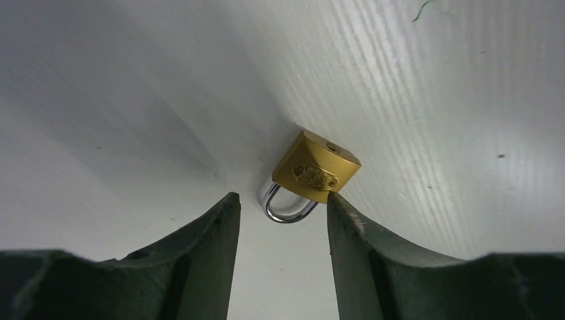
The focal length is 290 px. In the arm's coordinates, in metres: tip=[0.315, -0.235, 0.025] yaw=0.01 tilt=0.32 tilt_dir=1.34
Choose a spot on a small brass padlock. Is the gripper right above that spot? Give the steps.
Small brass padlock: pixel (318, 166)
Spot straight below the gripper: (282, 186)
Gap right in the image ≈ 0.019 m
Gap up in the image ≈ 0.013 m
Image right, in the arm's axes = (cos(yaw), sin(yaw)) = (cos(0.01), sin(0.01)) = (1.000, 0.010)
Image up, in the arm's axes = (-sin(yaw), cos(yaw)) = (-0.010, 1.000)
Move = gap right × image right + gap up × image up = 0.019 × (1.000, 0.010) + 0.013 × (-0.010, 1.000) = (0.019, 0.013) m
Goal = tip + move = (0.315, -0.235) + (0.019, 0.013) = (0.334, -0.222) m
Distance to move = √(0.019² + 0.013²) = 0.023 m
Lined up (within 0.02 m)? 0.023 ≥ 0.02, so no
